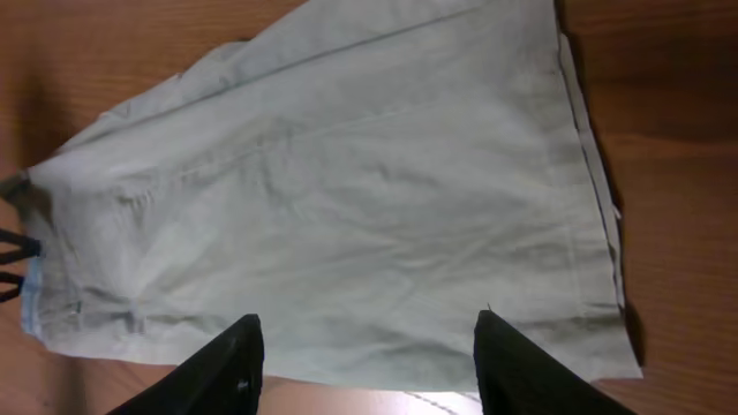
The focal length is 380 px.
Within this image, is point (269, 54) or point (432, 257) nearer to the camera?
point (432, 257)

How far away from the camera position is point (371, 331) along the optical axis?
0.28m

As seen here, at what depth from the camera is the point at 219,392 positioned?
2.72 inches

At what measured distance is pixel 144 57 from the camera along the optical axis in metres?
0.39

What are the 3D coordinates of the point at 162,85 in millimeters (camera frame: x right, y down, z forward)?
(-206, -122, 376)

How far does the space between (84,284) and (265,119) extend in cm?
29.4

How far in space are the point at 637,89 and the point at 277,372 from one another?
0.33 meters

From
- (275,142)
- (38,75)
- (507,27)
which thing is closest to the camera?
(507,27)

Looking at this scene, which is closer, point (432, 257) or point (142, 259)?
point (432, 257)

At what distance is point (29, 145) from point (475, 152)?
55.3 cm

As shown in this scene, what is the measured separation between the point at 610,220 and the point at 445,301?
0.11 meters

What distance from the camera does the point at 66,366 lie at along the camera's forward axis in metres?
0.44

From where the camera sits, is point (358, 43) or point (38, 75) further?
point (38, 75)

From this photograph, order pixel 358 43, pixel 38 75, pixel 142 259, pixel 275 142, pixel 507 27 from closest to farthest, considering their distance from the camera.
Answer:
1. pixel 507 27
2. pixel 358 43
3. pixel 275 142
4. pixel 142 259
5. pixel 38 75

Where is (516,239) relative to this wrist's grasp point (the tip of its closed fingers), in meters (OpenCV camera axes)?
(0.097, -0.013, 0.145)

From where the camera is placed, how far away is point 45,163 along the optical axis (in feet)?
1.45

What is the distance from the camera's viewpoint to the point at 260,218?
32.3cm

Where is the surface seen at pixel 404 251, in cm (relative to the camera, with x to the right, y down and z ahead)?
(2.8, 3.3, 27.1)

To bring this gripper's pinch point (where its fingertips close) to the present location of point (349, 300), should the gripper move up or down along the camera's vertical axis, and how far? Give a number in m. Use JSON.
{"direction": "down", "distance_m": 0.038}

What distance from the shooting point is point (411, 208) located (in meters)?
0.27

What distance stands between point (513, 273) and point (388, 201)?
3.88 inches

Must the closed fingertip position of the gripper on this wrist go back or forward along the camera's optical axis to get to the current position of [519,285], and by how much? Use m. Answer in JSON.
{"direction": "forward", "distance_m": 0.144}

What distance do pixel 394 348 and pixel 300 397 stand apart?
97 millimetres

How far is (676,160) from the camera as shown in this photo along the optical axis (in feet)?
0.68

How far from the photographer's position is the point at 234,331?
8.2 centimetres

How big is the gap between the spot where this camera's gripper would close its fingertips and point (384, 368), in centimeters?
20.0

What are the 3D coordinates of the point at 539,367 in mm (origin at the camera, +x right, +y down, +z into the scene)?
(31, 28, 66)
